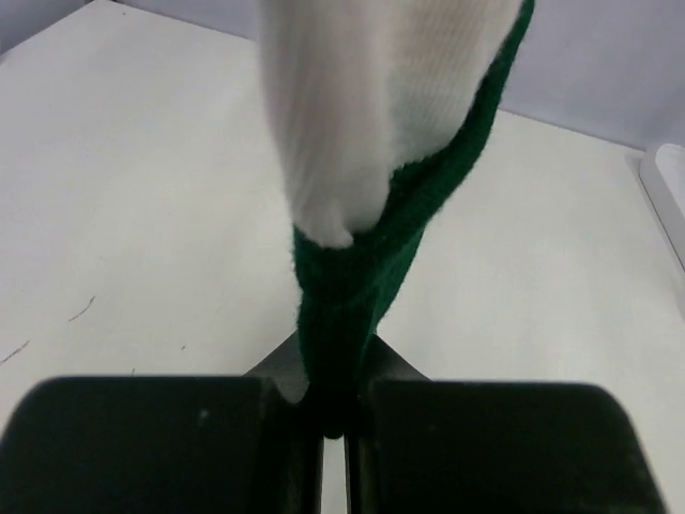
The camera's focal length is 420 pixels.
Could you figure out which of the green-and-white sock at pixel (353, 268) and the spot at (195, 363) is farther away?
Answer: The spot at (195, 363) is further away.
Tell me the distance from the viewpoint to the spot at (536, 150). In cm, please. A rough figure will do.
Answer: 39 centimeters from the camera.
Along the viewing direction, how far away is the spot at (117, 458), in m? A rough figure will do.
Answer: It's roughly 0.03 meters from the lens.
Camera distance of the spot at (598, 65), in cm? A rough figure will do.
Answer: Its depth is about 39 centimeters.
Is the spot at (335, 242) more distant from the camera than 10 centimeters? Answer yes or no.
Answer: no
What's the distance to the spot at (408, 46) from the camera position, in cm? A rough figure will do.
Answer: 6 centimeters from the camera.
